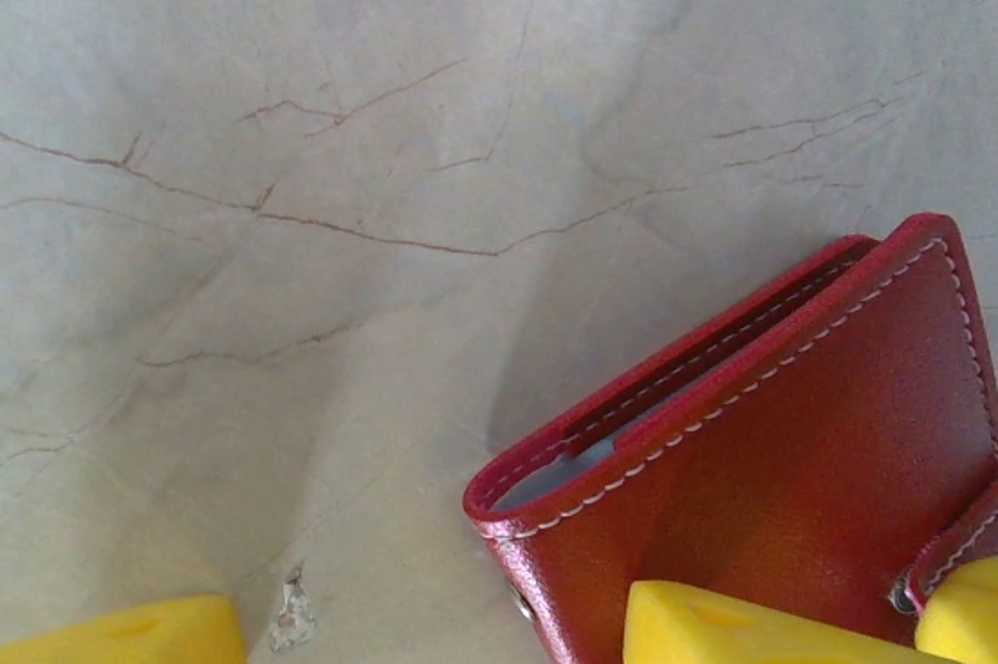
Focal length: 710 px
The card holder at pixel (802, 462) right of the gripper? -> Yes
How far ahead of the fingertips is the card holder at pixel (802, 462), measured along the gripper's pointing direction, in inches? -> About 0.4 in
